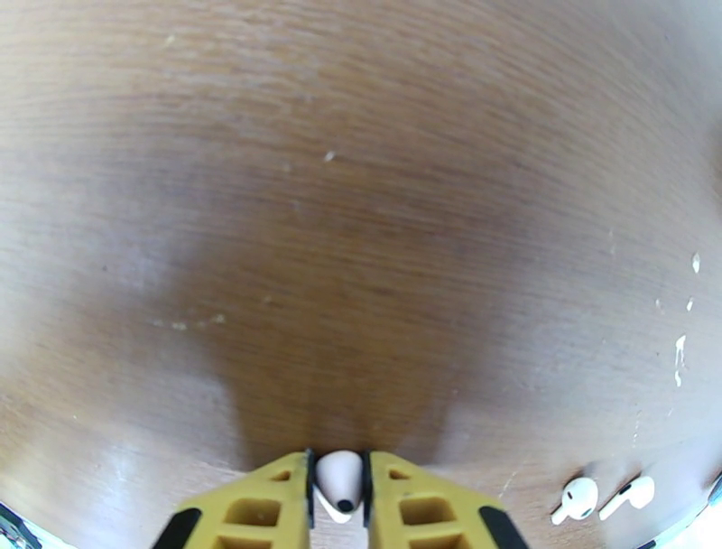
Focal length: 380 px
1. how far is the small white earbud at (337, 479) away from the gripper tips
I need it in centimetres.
1.1 cm
